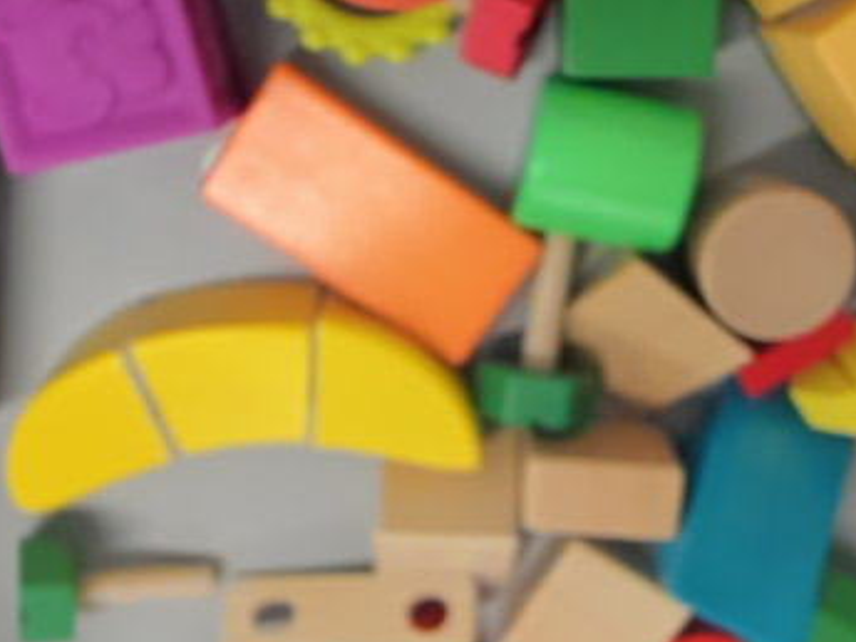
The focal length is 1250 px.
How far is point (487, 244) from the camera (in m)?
0.362
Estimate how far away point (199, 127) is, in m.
0.323
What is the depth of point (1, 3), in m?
0.313
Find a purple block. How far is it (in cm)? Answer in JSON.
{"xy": [95, 26], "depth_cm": 31.5}
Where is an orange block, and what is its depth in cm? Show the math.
Pixel: (403, 241)
Endpoints: (238, 126), (501, 307)
Size in pixels = √((501 - 238)² + (307 - 126)²) = 319 px
Real size ≈ 9.1 cm
Depth = focal length · real size / size in pixels = 1250 · 9.1 / 319 = 35.7 cm
